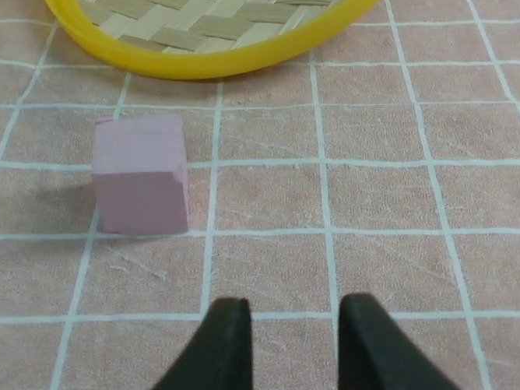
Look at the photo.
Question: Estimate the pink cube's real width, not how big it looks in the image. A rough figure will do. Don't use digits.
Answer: three centimetres

